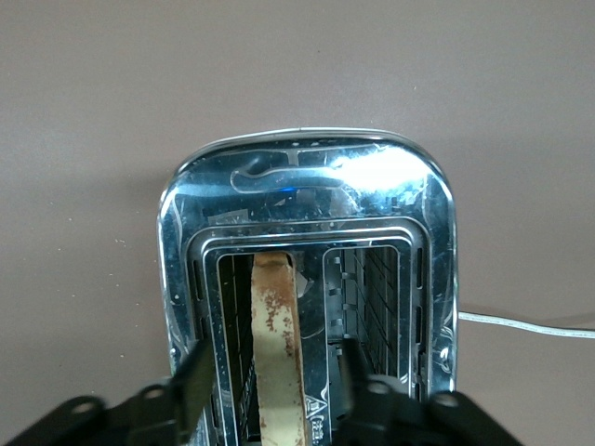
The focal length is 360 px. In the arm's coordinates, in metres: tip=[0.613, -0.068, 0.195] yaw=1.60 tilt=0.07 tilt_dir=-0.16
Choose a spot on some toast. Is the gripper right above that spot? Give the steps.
Toast: pixel (275, 343)
Going straight down, the gripper lands at: (276, 355)
Error right in the image ~ 0.001 m
Error up in the image ~ 0.014 m
Image right, in the arm's axes = (cos(yaw), sin(yaw)) = (cos(1.60), sin(1.60)) = (-0.029, 1.000)
Image up, in the arm's axes = (-sin(yaw), cos(yaw)) = (-1.000, -0.029)
Move = error right * image right + error up * image up = 0.001 * (-0.029, 1.000) + 0.014 * (-1.000, -0.029) = (-0.014, 0.001) m
Goal = tip + move = (0.613, -0.068) + (-0.014, 0.001) = (0.599, -0.067) m
Length of the move = sqrt((-0.014)**2 + 0.001**2) = 0.014 m
Lined up (within 0.02 m)? 0.014 < 0.02, so yes
